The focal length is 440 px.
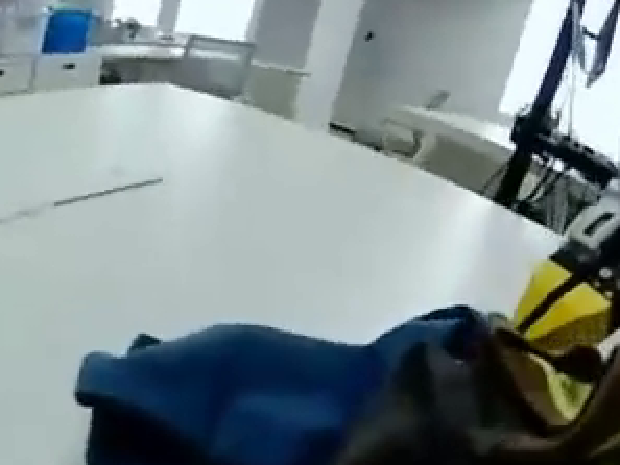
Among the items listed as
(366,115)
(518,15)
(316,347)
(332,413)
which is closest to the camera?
(332,413)

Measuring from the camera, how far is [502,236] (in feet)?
1.66

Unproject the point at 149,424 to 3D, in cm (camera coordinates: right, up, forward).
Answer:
(-5.3, -6.0, 12.5)

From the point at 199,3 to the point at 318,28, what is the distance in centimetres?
251.2

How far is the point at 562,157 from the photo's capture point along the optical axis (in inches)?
28.08

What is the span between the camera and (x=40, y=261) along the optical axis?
0.25 meters

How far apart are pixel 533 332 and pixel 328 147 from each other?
1.811ft

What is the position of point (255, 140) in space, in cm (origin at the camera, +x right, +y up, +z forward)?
(-7.9, 13.5, 63.3)

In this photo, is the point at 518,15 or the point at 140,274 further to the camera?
the point at 518,15

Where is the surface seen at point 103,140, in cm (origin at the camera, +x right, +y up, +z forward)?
(-25.7, 12.4, 50.5)

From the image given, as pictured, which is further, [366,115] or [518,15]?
[366,115]

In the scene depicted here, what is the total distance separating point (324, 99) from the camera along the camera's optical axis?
4.59m

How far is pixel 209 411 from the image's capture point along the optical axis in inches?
5.51

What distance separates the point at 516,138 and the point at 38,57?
2.14m

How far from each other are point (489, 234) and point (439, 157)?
203.3cm

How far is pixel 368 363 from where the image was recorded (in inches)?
7.67

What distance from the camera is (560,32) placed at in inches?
27.75

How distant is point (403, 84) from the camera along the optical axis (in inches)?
190.17

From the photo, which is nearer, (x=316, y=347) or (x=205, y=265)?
(x=316, y=347)

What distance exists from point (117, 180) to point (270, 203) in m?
0.15

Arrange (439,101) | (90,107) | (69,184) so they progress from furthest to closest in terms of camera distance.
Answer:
(439,101) > (90,107) > (69,184)

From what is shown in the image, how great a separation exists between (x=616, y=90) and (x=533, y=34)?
41.68 inches

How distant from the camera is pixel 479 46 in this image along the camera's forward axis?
169.92 inches
